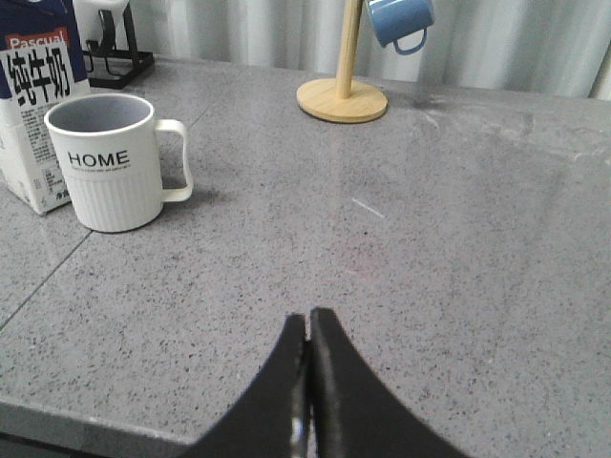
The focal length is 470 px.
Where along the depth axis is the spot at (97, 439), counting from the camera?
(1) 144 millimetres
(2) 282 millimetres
2
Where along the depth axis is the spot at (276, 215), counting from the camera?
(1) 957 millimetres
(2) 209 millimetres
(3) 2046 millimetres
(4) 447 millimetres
4
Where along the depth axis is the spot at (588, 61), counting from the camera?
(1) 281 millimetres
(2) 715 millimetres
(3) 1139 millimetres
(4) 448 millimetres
2
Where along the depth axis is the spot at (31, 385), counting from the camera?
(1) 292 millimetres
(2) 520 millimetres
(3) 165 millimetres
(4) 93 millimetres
1
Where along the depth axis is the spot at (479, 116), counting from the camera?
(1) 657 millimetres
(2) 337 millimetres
1
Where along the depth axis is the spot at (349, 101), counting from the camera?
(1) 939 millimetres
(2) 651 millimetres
2
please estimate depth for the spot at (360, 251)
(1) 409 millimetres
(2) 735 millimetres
1
